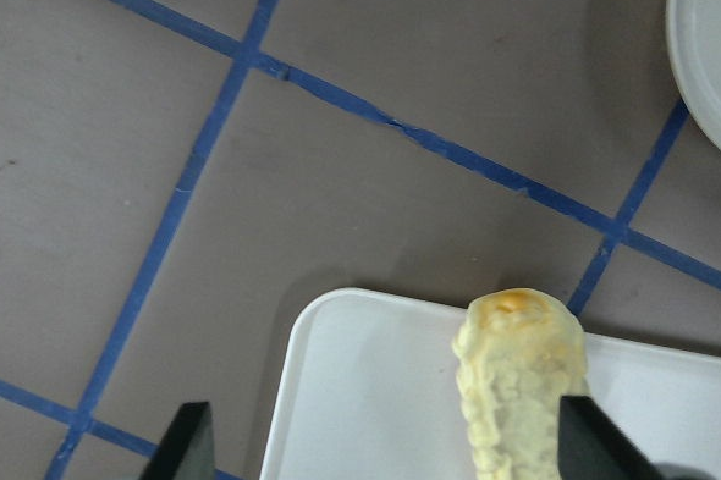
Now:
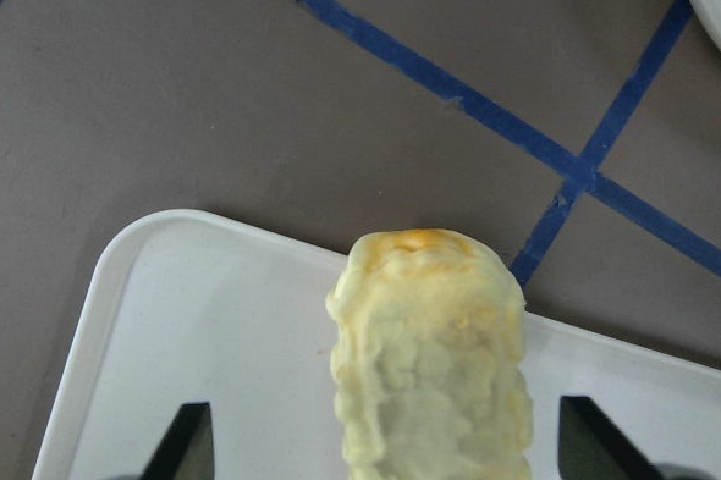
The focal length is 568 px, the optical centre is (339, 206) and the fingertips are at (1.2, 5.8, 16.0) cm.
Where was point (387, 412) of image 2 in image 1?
[500, 414]
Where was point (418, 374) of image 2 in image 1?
[519, 390]
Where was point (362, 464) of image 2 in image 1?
[485, 447]
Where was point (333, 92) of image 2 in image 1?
[435, 194]
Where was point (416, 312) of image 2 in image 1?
[515, 352]
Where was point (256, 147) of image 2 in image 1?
[386, 238]
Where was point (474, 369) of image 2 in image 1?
[555, 384]
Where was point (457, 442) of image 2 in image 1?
[546, 429]
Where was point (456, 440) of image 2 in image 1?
[546, 428]
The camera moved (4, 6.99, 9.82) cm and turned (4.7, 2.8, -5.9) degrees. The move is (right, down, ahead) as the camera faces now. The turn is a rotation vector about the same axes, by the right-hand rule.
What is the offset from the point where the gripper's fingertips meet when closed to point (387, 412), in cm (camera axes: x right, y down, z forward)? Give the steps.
Same point in image 1: (500, 414)
Lens distortion: small
Corrected for the turn = (500, 414) rotated by (-4.7, -2.8, 5.9) degrees = (451, 480)
Parallax in y = 480 − 412 = 68 px
Pixels from centre = 480 − 206 = 274 px
Depth = (focal length × move down − pixels from centre × move ahead) / parallax = (568 × 6.99 − 274 × 9.82) / 68 = (3970.32 − 2690.68) / 68 = 1279.64 / 68 = 18.8 cm
Right of the camera = (x − centre x) × depth / focal length = (387 − 339) × 18.8 / 568 = 1.6 cm
Down from the camera = (y − centre y) × depth / focal length = (412 − 206) × 18.8 / 568 = 6.8 cm
Offset = (right, down, depth) − fingertips = (1.6, 6.8, 18.8) − (1.2, 5.8, 16.0) = (0.4, 1.0, 2.8) cm
Would closing now pinch that exact spot? no
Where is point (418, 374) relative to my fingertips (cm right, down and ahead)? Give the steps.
Same point in image 1: (519, 390)
Lens distortion: small
Corrected for the turn = (519, 390) rotated by (-4.7, -2.8, 5.9) degrees = (472, 457)
Parallax in y = 457 − 374 = 83 px
Pixels from centre = 457 − 206 = 251 px
Depth = (focal length × move down − pixels from centre × move ahead) / parallax = (568 × 6.99 − 251 × 9.82) / 83 = (3970.32 − 2464.82) / 83 = 1505.5 / 83 = 18.1 cm
Right of the camera = (x − centre x) × depth / focal length = (418 − 339) × 18.1 / 568 = 2.5 cm
Down from the camera = (y − centre y) × depth / focal length = (374 − 206) × 18.1 / 568 = 5.4 cm
Offset = (right, down, depth) − fingertips = (2.5, 5.4, 18.1) − (1.2, 5.8, 16.0) = (1.3, -0.4, 2.1) cm
Would closing now pinch that exact spot? no
